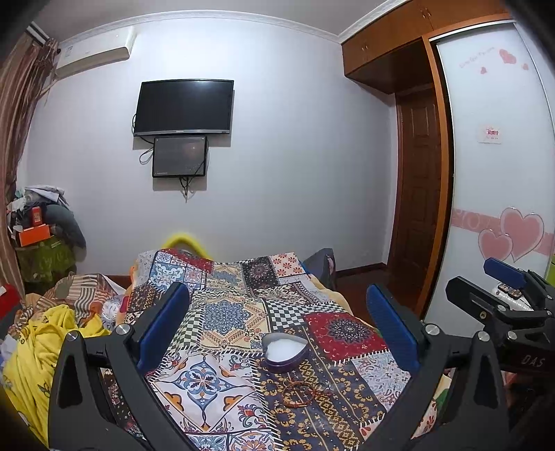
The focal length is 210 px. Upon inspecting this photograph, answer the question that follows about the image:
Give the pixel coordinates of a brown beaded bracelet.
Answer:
(299, 394)

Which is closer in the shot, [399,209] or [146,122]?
[146,122]

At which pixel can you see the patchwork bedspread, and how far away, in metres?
[222,312], 0.506 metres

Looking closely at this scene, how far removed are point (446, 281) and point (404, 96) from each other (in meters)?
1.870

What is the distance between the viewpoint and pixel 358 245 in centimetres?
206.6

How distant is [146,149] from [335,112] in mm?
1602

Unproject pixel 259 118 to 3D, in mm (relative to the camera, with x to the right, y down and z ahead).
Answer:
(-140, -809, 1499)

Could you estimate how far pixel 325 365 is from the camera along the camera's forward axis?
0.339 metres

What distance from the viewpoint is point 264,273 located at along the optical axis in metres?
0.913

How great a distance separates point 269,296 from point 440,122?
1296 mm

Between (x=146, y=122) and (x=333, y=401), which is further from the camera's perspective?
(x=146, y=122)

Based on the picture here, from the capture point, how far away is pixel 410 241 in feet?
6.054

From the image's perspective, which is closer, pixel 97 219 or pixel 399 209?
pixel 97 219

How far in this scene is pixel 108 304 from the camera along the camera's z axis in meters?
0.576

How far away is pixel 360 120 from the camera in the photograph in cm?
179.4

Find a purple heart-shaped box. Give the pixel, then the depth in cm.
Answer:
(285, 351), 37.9 cm

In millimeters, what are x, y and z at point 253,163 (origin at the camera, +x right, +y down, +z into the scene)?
(-181, -455, 1557)

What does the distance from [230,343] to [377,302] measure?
0.409m

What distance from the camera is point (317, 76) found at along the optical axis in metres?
1.565

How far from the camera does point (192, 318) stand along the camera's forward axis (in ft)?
1.522
